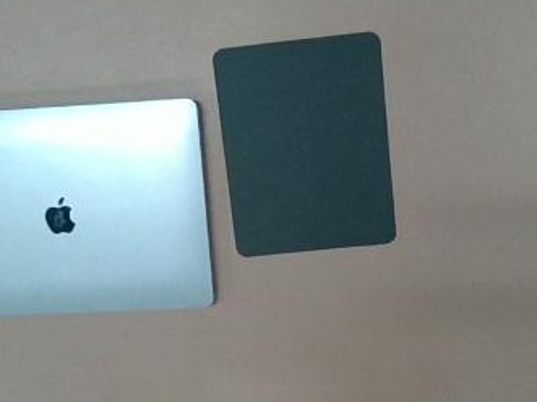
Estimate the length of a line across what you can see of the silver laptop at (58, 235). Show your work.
True span ≈ 21.1 cm
Opposite edges: (50, 107), (63, 312)
Apparent span = √((63 - 50)² + (312 - 107)²) = 205 px
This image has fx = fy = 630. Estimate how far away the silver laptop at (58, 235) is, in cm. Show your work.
Depth = focal length · true span / apparent span = 630 · 21.1 / 205 = 64.8 cm
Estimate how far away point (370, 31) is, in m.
0.605
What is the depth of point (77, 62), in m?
0.618
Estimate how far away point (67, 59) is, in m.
0.618
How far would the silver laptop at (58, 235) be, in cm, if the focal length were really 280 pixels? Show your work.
Depth = focal length · true span / apparent span = 280 · 21.1 / 205 = 28.8 cm
